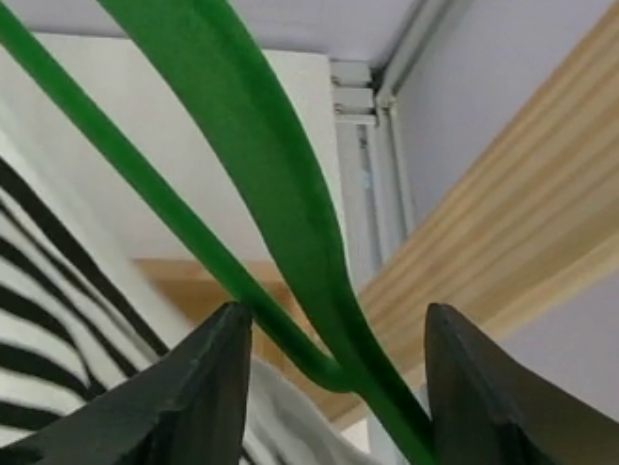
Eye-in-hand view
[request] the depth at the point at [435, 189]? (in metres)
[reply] 0.652 m.
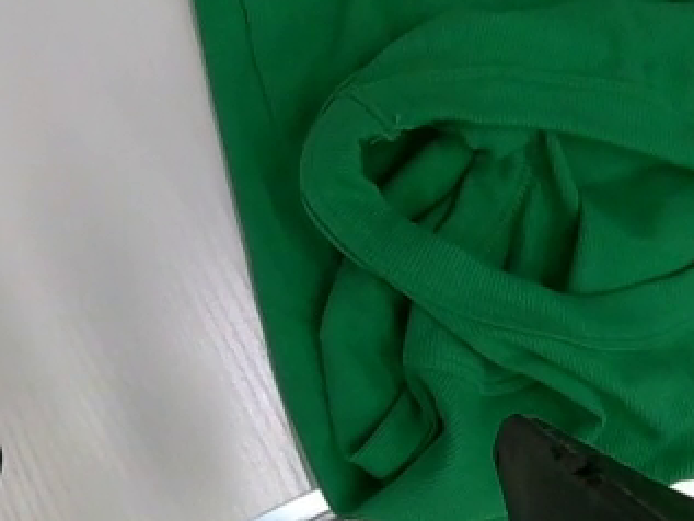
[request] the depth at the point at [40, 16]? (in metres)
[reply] 0.315 m.
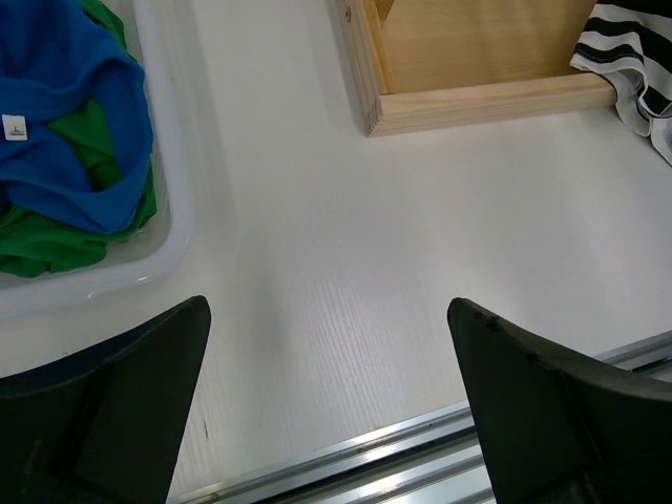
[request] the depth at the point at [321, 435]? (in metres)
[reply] 0.338 m.
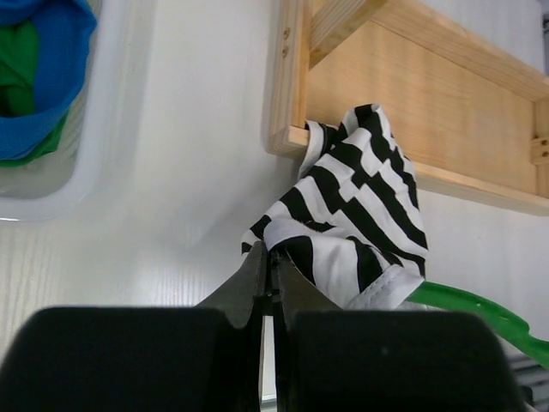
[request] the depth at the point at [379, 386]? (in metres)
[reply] 0.030 m.
